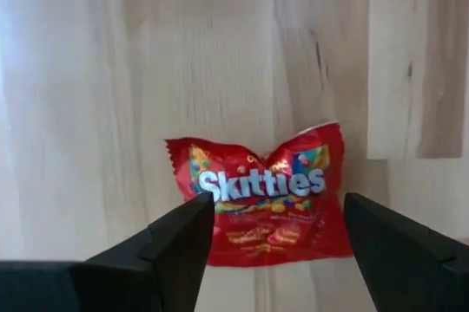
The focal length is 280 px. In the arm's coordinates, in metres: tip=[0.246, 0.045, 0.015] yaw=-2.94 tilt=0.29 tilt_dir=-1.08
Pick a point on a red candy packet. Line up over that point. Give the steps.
Red candy packet: pixel (279, 219)
Going straight down, the gripper lands at: (283, 203)
Offset right in the image ≈ -0.002 m
Offset up in the image ≈ -0.008 m
Image right, in the arm's axes = (cos(yaw), sin(yaw)) = (cos(-2.94), sin(-2.94)) = (-0.980, -0.200)
Image up, in the arm's axes = (-sin(yaw), cos(yaw)) = (0.200, -0.980)
Move = offset right · image right + offset up · image up = -0.002 · (-0.980, -0.200) + (-0.008) · (0.200, -0.980) = (0.000, 0.008) m
Goal = tip + move = (0.246, 0.045) + (0.000, 0.008) = (0.246, 0.053) m
Length of the move = √(0.000² + 0.008²) = 0.008 m
Lined up before moving (within 0.02 m)? 0.008 < 0.02, so yes
